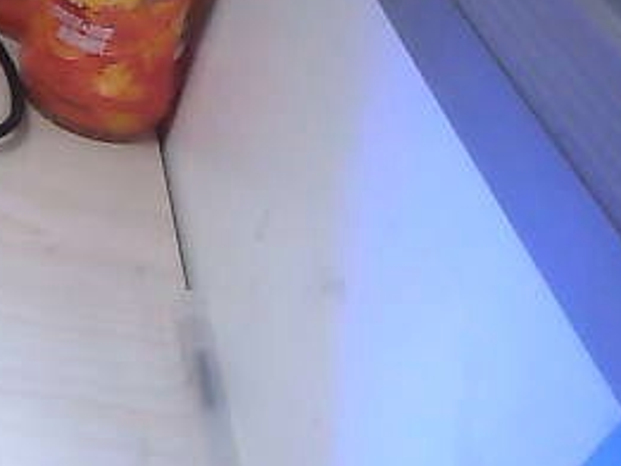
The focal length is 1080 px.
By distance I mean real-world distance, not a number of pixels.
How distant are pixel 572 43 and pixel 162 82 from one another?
24.6 cm

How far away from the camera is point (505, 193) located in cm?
22.8

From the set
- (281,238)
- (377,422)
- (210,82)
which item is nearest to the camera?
(377,422)

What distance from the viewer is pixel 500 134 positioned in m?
0.235

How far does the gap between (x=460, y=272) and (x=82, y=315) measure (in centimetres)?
15.2

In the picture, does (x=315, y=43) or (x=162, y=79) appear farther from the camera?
(x=162, y=79)

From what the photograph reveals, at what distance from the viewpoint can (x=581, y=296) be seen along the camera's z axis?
199 millimetres

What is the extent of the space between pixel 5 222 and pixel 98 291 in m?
0.043

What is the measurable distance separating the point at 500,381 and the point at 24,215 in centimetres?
21.6

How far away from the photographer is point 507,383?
0.211 metres

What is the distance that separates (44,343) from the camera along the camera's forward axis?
326 millimetres

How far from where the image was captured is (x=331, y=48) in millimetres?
323

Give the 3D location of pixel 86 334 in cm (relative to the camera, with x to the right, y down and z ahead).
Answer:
(-7.1, 3.2, 33.8)

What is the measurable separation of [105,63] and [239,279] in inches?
4.94

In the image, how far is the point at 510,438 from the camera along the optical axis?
8.15 inches

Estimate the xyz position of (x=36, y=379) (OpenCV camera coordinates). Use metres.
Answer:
(-0.081, 0.043, 0.312)

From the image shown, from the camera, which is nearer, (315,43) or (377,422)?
(377,422)

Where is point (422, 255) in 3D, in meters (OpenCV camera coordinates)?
(0.025, 0.005, 0.251)

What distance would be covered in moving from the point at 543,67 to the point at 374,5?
86 mm

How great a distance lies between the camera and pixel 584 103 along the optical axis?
214mm

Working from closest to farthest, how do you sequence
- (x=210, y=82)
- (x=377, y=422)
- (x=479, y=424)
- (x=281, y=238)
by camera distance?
(x=479, y=424), (x=377, y=422), (x=281, y=238), (x=210, y=82)

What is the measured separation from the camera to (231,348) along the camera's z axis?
13.35 inches
